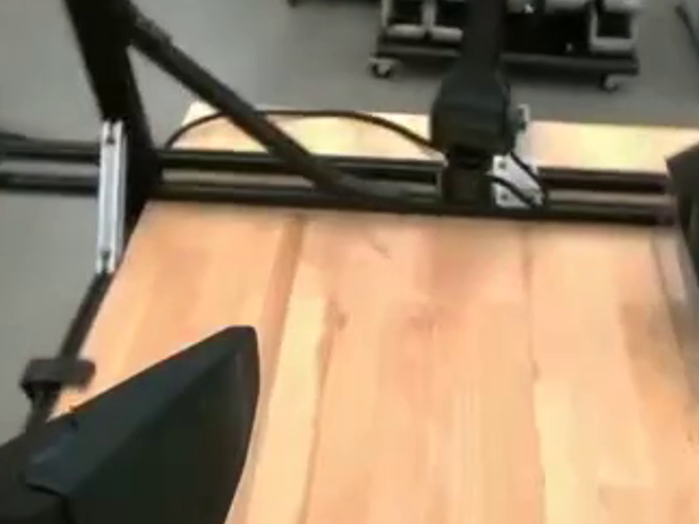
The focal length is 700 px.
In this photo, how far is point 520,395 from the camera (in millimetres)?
632

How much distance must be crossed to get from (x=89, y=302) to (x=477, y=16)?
18.43 inches

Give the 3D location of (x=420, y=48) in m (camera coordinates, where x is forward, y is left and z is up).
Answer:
(2.462, -0.258, 0.763)

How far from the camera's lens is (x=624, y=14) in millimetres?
2431

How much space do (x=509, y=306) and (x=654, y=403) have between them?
0.166 m

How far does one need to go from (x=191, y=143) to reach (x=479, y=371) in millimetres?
447

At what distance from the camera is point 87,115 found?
2.426 metres

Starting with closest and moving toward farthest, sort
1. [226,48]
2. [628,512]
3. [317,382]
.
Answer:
[628,512]
[317,382]
[226,48]

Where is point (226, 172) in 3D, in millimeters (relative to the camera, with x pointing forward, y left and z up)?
(834, 143, 106)

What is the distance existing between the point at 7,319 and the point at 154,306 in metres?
1.307

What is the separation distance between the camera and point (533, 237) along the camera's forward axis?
2.528ft

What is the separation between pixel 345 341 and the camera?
2.234 feet

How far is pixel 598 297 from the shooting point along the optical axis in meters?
0.708

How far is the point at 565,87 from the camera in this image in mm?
2517

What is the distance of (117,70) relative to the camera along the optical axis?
686mm

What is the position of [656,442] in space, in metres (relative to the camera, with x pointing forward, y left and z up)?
(0.591, -0.268, -0.158)

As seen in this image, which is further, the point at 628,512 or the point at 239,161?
the point at 239,161

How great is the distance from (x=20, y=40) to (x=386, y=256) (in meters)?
2.550

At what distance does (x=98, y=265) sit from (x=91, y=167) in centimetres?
16.3

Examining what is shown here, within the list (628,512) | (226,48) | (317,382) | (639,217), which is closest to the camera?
(628,512)

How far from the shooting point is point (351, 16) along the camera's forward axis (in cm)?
277.7

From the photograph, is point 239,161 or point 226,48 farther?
point 226,48

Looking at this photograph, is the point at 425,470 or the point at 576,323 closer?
the point at 425,470
